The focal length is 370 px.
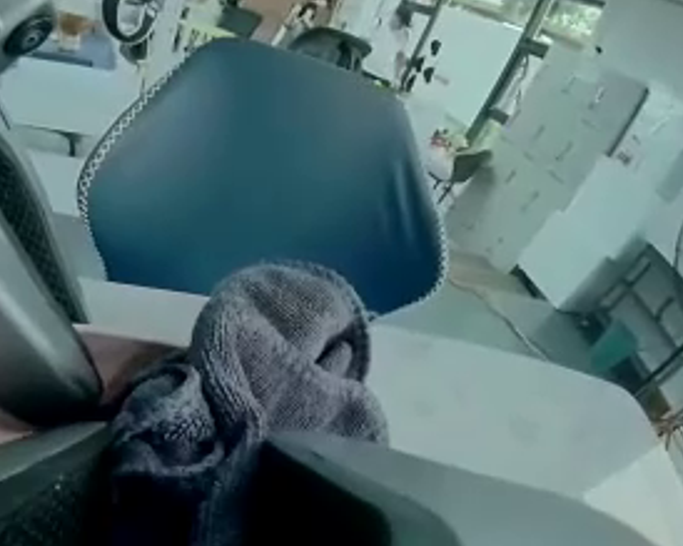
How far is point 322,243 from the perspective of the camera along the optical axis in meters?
0.469

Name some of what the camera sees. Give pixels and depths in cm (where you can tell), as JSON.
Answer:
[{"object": "bunched dark grey cloth", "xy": [243, 385]}, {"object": "blue chair", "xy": [255, 175], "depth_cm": 40.5}]

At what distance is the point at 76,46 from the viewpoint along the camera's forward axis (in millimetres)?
1118

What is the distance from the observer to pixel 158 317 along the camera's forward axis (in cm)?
15.6

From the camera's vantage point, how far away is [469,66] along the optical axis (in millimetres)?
4242

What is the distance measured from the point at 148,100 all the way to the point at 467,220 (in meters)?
3.339

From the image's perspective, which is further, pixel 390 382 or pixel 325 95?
pixel 325 95

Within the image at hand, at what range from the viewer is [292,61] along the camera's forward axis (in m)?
0.399

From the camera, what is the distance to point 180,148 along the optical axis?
35.2 centimetres

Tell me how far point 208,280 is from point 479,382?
299 millimetres

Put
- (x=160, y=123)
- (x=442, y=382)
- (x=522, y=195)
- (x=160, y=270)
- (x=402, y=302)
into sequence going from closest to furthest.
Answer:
(x=442, y=382) < (x=160, y=123) < (x=160, y=270) < (x=402, y=302) < (x=522, y=195)

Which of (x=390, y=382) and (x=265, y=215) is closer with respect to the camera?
(x=390, y=382)

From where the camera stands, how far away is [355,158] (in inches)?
17.97

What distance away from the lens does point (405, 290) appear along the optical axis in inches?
20.29

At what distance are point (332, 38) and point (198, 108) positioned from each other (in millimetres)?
872

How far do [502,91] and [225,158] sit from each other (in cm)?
440.5

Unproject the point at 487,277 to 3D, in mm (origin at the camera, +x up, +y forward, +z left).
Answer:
(-39, 2645, -975)

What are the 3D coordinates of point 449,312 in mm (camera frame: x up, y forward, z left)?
(-187, 1878, -513)
